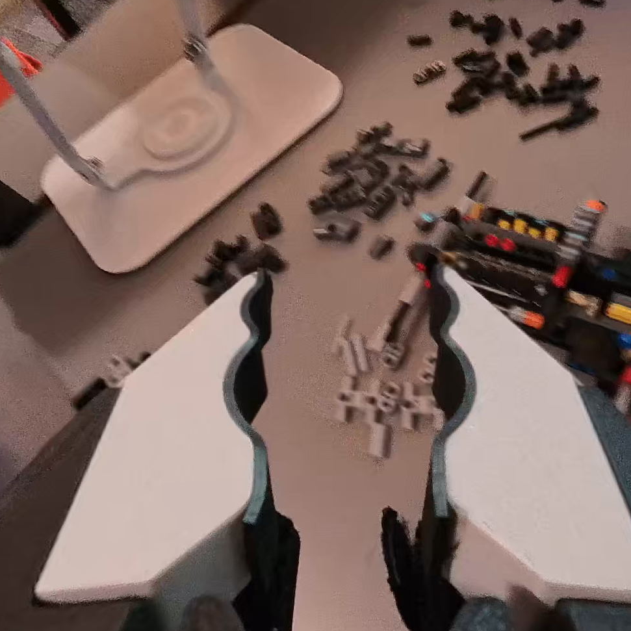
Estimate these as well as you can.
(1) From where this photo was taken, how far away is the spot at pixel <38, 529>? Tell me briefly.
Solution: Roughly 7.0 centimetres from the viewpoint.
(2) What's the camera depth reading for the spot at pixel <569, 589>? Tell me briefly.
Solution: 5.9 centimetres or so.
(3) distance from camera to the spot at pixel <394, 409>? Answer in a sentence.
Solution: That's 26.6 centimetres.
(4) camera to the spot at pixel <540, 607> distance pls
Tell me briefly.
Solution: Roughly 5.9 centimetres.
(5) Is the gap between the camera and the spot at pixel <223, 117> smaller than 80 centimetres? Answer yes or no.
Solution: Yes
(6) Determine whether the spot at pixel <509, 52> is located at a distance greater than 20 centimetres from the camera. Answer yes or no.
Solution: Yes
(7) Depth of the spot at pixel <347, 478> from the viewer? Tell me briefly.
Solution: Around 26.1 centimetres.
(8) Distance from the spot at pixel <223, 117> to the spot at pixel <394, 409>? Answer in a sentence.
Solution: They're about 27.5 centimetres apart.
